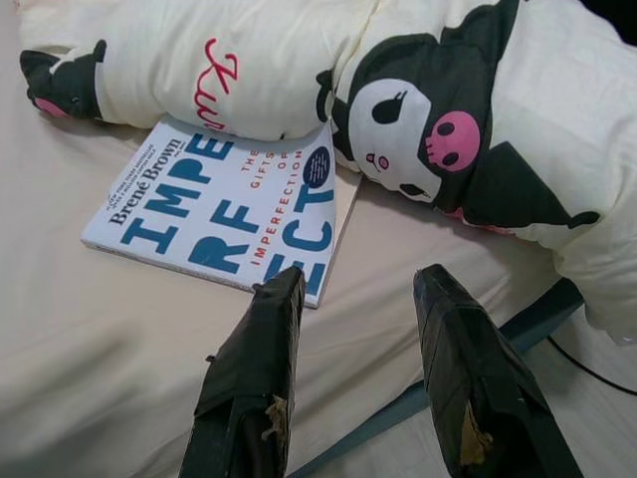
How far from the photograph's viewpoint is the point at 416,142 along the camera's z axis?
28.0cm

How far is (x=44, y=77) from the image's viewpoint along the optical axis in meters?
0.39

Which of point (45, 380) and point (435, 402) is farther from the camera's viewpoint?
point (45, 380)

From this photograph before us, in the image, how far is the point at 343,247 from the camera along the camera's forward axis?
31.9 cm

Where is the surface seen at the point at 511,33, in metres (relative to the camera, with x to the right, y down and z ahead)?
(0.131, -0.136, 0.276)

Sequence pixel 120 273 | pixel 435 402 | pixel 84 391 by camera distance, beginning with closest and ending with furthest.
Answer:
1. pixel 435 402
2. pixel 84 391
3. pixel 120 273

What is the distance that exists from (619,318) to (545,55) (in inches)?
7.92

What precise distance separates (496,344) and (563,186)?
22.4 cm

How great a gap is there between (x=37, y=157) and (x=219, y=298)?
0.875 ft

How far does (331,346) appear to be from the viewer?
0.30 m

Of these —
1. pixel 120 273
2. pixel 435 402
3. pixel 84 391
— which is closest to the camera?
pixel 435 402

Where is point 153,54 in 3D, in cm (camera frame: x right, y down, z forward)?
(-13.7, -14.8, 33.5)

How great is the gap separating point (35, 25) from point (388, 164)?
19.83 inches

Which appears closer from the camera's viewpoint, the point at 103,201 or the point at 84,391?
the point at 84,391

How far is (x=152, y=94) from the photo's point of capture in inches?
13.83

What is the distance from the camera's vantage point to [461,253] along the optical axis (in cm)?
32.1

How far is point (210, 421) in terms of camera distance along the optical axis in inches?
2.51

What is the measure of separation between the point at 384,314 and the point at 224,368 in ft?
0.81

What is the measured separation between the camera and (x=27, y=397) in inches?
10.07

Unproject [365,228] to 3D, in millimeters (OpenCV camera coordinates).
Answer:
(38, -4, 332)

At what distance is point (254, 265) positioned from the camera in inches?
11.82

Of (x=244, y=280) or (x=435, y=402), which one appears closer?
(x=435, y=402)
